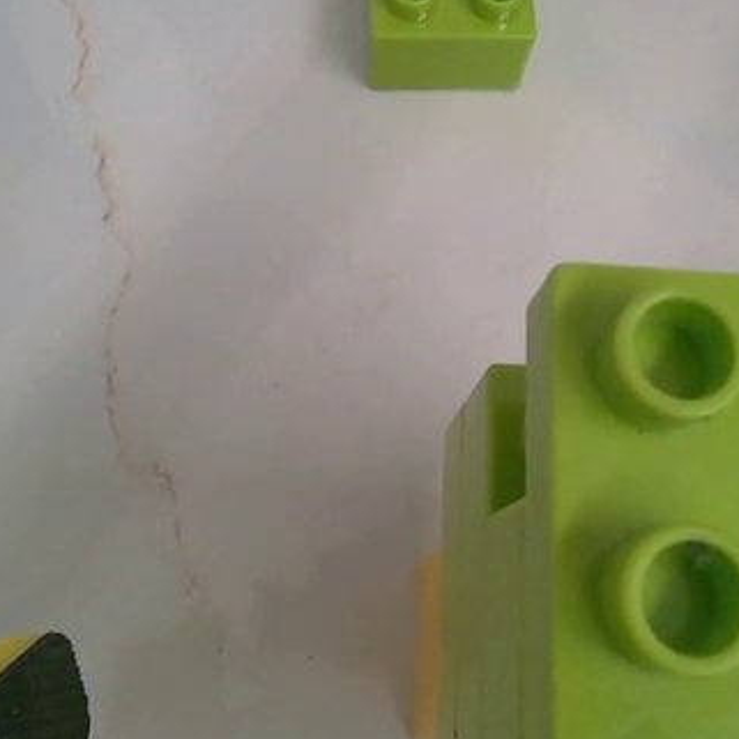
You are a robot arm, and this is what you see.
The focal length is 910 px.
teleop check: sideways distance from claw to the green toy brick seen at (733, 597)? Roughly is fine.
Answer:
2 cm right
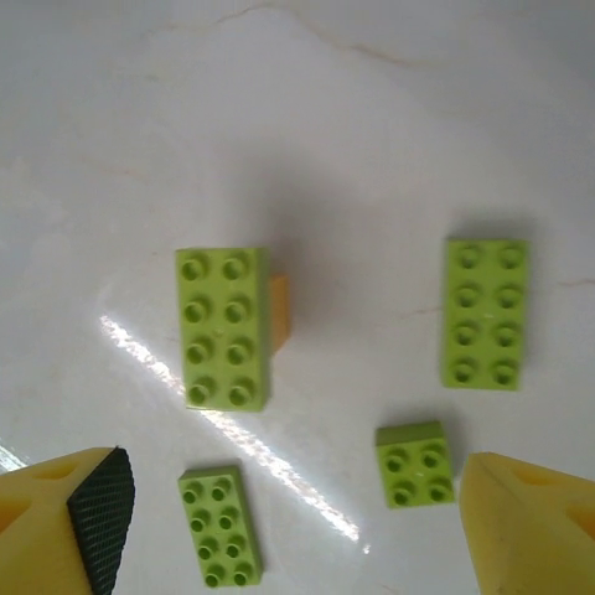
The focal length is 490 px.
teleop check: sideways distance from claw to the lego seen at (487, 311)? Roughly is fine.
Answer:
8 cm right
